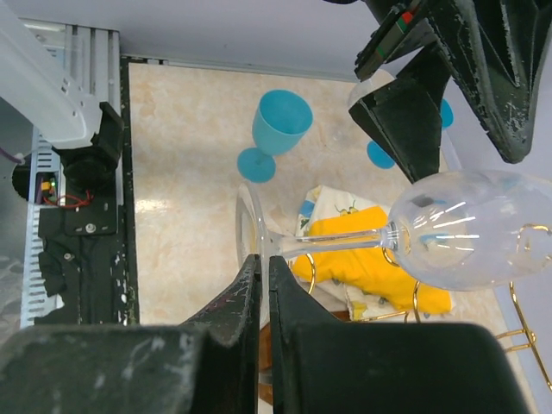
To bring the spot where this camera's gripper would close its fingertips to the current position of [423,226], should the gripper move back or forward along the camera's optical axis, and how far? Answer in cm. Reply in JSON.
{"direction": "forward", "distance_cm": 2.5}

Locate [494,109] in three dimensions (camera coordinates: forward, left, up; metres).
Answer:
(0.152, -0.099, 0.045)

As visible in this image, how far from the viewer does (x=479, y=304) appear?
691mm

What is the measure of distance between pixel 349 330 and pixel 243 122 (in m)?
0.664

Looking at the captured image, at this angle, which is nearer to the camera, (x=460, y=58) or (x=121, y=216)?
(x=460, y=58)

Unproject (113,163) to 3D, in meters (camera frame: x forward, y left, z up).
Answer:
(0.445, 0.215, 0.062)

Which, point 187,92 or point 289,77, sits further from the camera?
point 289,77

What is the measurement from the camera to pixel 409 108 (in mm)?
232

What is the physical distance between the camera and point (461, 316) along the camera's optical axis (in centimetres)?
66.7

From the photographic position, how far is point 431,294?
0.573 metres

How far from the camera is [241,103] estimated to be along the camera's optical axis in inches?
26.90

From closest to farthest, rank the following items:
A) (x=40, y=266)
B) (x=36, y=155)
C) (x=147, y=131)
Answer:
(x=40, y=266), (x=36, y=155), (x=147, y=131)

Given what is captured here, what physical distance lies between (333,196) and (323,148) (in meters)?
0.131

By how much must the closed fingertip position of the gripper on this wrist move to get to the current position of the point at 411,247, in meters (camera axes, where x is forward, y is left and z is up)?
(0.026, -0.075, 0.001)

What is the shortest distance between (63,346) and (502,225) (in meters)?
0.187

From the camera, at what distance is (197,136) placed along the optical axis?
624 millimetres

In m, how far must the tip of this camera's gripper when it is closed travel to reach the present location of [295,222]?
0.476

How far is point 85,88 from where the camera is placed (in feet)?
1.926

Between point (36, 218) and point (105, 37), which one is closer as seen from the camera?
point (36, 218)

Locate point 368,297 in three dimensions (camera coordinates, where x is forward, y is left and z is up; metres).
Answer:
(0.576, -0.158, -0.149)

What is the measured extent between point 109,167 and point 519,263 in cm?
45.4

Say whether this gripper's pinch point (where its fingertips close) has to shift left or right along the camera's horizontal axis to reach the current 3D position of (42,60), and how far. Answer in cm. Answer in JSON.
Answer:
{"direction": "left", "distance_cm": 22.0}

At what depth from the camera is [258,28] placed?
0.699 metres

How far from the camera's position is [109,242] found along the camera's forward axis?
508 mm

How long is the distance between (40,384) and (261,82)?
0.748 meters

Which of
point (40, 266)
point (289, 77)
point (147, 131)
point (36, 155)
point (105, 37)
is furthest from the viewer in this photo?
point (289, 77)

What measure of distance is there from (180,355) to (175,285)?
20.42 inches
